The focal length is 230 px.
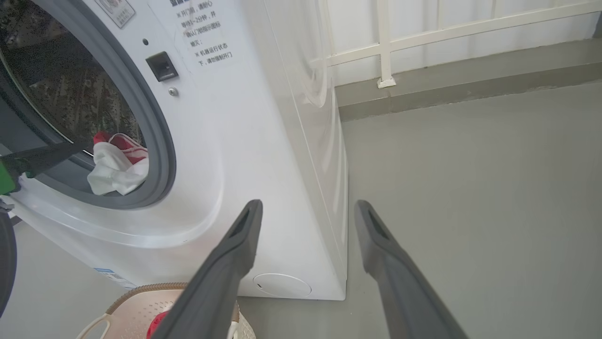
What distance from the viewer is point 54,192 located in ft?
1.17

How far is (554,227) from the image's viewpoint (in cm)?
42.1

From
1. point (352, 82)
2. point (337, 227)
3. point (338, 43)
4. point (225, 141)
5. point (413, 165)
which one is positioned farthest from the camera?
point (352, 82)

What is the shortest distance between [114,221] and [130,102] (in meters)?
0.27

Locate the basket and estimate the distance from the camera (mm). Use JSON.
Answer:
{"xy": [136, 306], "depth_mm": 420}

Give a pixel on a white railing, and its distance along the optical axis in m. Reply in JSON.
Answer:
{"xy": [385, 43], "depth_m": 0.818}

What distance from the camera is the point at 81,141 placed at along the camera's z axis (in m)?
0.40

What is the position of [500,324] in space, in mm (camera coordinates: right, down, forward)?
(309, 242, 339)

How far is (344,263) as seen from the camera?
1.367 feet

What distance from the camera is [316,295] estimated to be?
0.39 m

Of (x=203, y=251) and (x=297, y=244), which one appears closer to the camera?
(x=297, y=244)

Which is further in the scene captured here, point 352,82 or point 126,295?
point 352,82

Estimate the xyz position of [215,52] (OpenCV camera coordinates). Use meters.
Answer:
(-0.063, -0.085, 0.165)

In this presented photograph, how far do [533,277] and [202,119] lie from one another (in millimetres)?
565

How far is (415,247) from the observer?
0.48 meters

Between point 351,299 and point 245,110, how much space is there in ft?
1.34

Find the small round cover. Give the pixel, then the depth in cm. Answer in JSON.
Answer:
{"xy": [282, 285], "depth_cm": 38.1}

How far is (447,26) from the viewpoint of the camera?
0.78 metres

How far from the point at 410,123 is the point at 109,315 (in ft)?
3.14

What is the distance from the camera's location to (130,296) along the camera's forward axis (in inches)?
16.23
